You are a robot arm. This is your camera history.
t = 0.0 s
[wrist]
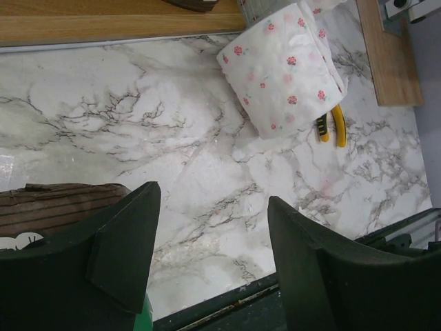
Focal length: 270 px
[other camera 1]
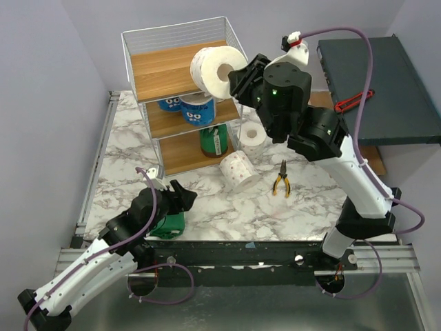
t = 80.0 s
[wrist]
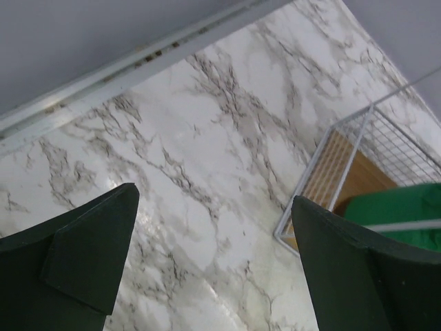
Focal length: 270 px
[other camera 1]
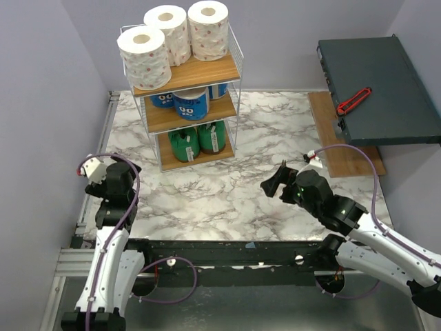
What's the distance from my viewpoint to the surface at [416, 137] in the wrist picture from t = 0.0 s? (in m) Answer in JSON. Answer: {"estimate_m": 0.67}
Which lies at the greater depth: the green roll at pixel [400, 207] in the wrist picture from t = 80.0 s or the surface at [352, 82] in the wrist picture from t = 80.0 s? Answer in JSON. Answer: {"estimate": "surface at [352, 82] in the wrist picture from t = 80.0 s"}
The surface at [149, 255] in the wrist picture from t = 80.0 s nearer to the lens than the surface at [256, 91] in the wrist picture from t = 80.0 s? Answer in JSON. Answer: {"estimate": true}
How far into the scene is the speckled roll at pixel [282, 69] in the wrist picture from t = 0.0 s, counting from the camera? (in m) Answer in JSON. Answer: {"estimate_m": 0.27}
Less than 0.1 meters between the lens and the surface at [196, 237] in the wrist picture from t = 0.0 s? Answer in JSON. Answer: {"estimate": false}
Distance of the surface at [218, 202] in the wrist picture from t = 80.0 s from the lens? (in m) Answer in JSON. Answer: {"estimate_m": 0.32}
